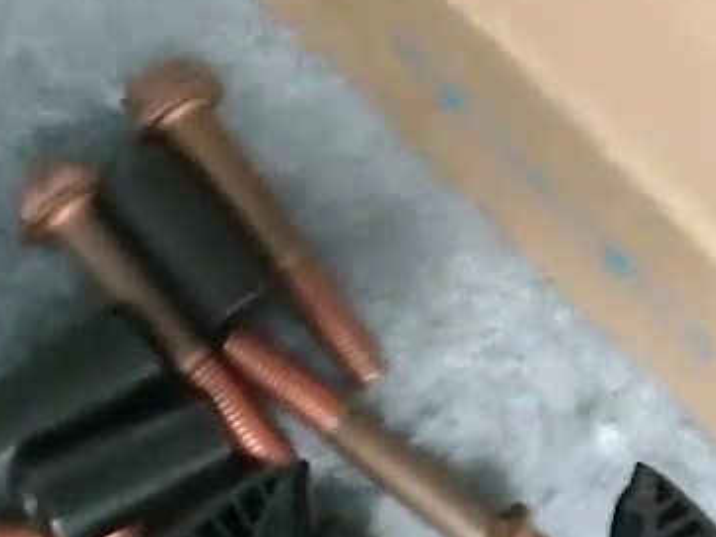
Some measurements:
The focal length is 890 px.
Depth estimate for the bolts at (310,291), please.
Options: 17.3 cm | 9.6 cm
17.3 cm
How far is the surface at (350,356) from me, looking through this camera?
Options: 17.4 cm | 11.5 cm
17.4 cm
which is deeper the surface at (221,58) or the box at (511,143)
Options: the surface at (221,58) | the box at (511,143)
the surface at (221,58)
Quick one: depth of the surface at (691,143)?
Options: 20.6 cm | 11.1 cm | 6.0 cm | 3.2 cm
20.6 cm
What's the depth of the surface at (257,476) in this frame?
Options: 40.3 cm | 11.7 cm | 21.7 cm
11.7 cm
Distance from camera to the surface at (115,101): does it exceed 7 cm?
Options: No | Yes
Yes
